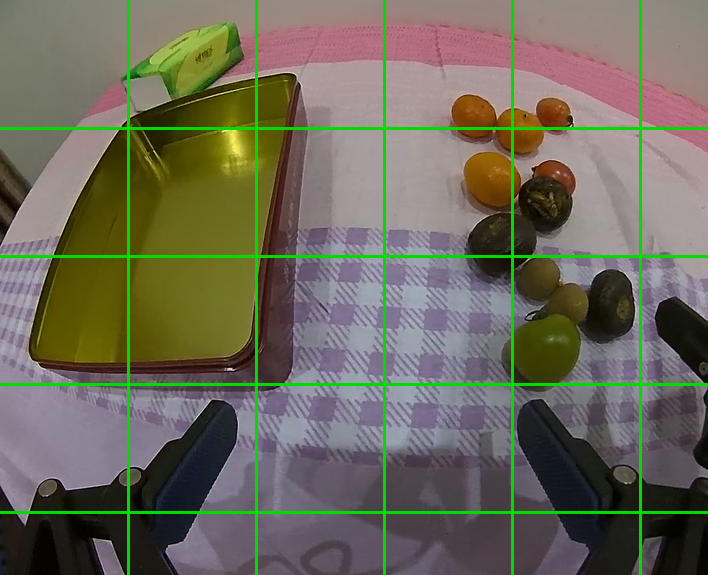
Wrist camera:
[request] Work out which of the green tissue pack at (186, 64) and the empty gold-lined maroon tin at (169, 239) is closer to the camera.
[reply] the empty gold-lined maroon tin
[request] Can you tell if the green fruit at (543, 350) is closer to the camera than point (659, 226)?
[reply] yes
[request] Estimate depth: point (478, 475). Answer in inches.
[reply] 5.5 in
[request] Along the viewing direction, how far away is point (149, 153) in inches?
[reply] 11.0 in
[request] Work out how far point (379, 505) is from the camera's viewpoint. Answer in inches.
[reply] 5.5 in
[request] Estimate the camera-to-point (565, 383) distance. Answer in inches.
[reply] 6.1 in
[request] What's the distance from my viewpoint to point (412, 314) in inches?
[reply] 7.2 in
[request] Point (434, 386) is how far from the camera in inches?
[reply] 6.4 in
